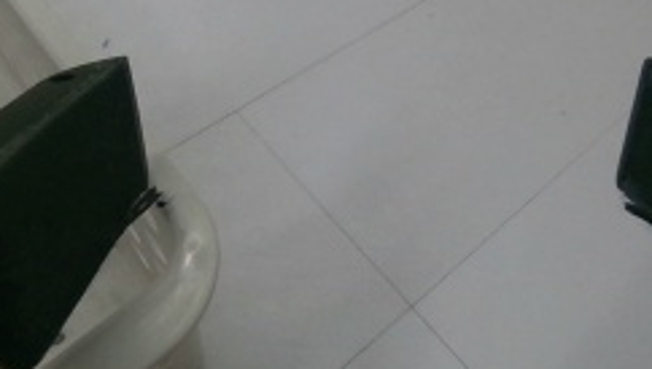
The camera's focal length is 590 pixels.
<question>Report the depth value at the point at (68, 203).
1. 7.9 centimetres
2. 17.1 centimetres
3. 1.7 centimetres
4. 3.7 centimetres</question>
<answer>1. 7.9 centimetres</answer>
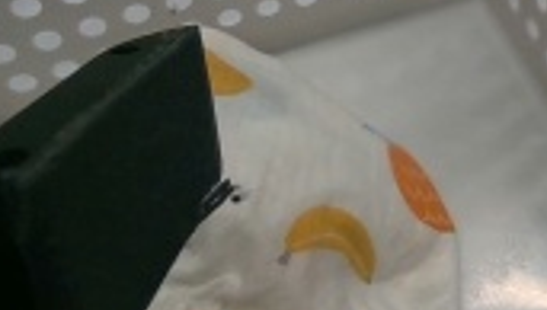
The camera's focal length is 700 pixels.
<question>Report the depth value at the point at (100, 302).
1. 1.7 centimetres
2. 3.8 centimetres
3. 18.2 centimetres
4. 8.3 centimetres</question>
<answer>4. 8.3 centimetres</answer>
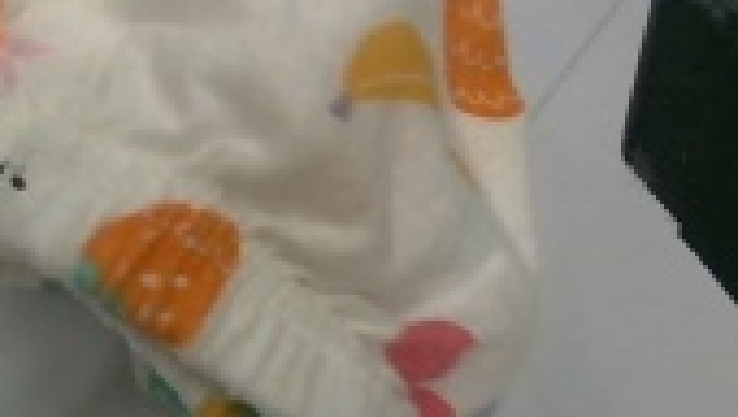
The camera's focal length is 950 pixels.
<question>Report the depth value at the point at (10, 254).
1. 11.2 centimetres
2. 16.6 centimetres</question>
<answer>1. 11.2 centimetres</answer>
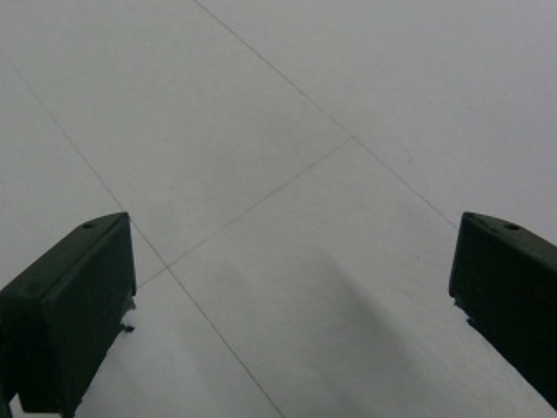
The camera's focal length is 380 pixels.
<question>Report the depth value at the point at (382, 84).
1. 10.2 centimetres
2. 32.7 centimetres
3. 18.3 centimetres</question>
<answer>3. 18.3 centimetres</answer>
